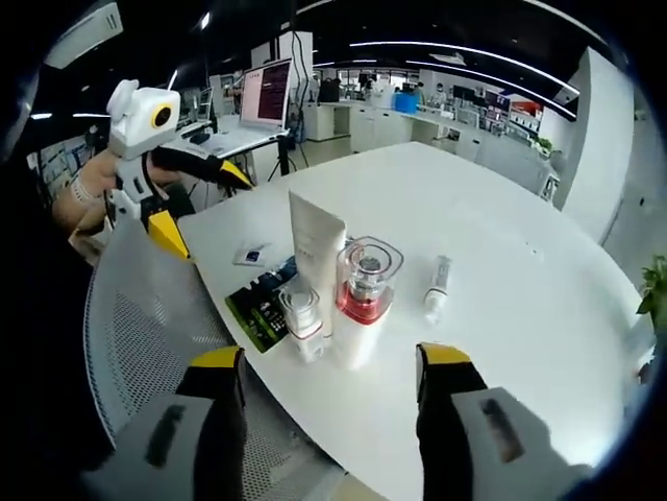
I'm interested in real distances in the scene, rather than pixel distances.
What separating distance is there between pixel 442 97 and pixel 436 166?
475.1 cm

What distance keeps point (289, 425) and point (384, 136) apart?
2.93m

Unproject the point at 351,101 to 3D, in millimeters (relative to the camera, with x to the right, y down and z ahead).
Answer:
(320, -2422, 3012)

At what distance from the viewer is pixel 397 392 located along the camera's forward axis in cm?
20.5

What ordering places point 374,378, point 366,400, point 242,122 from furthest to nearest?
point 242,122 > point 374,378 > point 366,400

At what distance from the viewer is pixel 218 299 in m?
0.30

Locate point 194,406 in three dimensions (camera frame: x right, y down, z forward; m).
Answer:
(-0.048, 0.054, 0.050)

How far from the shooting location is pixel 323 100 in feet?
9.76

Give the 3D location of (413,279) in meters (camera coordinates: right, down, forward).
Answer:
(0.131, 0.048, 0.336)

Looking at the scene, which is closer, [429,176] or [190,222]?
[190,222]

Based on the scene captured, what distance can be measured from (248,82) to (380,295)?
87.2 cm

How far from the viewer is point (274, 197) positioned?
1.761 feet

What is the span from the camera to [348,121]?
3370 mm

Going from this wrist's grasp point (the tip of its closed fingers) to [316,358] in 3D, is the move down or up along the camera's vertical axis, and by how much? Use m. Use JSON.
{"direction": "down", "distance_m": 0.071}

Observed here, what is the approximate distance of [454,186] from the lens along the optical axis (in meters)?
0.62

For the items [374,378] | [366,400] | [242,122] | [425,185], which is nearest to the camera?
[366,400]

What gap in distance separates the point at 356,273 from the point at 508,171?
122.2 cm

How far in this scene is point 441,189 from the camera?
590 mm

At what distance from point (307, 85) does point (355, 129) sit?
1.40m

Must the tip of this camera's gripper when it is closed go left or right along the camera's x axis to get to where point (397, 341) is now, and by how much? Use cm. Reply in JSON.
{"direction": "right", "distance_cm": 7.3}

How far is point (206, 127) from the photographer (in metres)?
1.08

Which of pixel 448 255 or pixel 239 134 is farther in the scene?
pixel 239 134

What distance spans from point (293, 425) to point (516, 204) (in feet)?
2.87

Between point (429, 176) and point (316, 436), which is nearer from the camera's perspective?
point (316, 436)

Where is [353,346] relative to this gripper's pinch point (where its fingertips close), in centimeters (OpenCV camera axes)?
(0.8, 3.3, 5.8)

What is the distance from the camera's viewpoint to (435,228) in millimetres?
440

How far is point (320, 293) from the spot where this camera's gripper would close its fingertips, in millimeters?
57
